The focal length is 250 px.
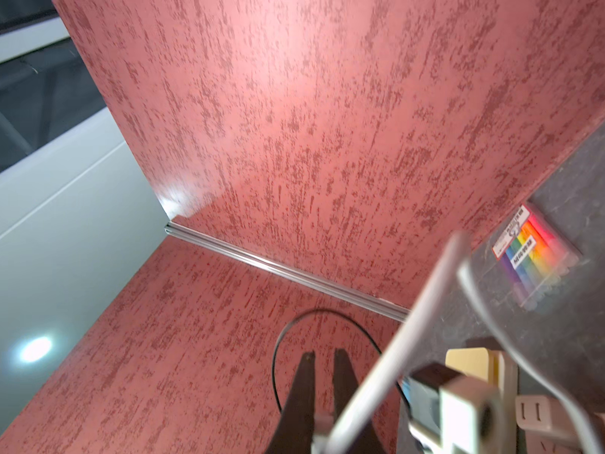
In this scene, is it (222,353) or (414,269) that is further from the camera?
(222,353)

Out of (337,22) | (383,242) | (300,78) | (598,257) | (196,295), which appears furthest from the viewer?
(196,295)

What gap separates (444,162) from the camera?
1.463 ft

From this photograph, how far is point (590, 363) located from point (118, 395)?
0.964 meters

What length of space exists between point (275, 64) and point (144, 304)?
803 millimetres

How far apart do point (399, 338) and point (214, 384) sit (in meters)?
0.826

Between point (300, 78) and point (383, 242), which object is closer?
point (300, 78)

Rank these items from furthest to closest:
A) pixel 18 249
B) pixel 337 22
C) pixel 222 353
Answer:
1. pixel 18 249
2. pixel 222 353
3. pixel 337 22

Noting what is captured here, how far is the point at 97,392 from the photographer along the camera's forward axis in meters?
0.724

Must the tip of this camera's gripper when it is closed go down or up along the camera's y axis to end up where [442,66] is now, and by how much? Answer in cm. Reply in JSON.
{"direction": "up", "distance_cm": 26.3}

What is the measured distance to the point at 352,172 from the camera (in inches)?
20.97

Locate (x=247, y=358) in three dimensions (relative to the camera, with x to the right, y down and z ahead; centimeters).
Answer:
(-16.4, 36.8, 78.5)

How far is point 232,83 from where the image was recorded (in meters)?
0.487

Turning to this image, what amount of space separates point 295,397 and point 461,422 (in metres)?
0.128

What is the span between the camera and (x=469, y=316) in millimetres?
479

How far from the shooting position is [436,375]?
165 millimetres

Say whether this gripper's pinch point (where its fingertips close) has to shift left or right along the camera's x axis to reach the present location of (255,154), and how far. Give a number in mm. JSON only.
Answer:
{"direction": "left", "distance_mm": 113}

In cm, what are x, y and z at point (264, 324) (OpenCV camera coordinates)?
(-12.1, 29.6, 84.4)

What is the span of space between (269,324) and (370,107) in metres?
0.679

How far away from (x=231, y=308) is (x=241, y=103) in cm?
61.0

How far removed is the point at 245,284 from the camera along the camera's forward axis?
0.919m

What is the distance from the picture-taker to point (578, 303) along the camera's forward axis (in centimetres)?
27.2

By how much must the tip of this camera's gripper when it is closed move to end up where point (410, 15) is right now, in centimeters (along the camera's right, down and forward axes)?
(13.7, -30.8, 22.6)

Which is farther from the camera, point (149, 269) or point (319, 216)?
point (149, 269)

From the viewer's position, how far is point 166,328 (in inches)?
32.39

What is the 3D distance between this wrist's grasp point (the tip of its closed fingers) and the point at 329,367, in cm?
77.2

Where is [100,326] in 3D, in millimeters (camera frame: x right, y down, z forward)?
(-614, 283, 820)
